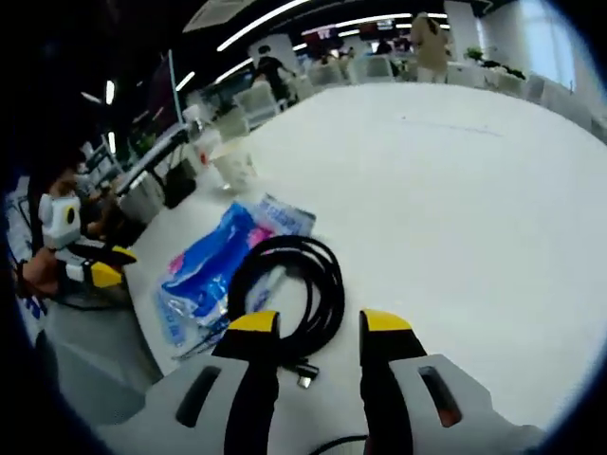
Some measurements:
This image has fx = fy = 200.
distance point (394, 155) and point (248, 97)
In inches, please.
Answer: 92.8in
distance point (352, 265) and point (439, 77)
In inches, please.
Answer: 115.0in
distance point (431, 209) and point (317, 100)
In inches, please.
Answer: 31.1in
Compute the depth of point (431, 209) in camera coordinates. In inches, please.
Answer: 7.2in
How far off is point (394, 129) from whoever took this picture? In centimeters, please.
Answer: 34.0cm
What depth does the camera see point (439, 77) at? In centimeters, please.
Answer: 168.8cm
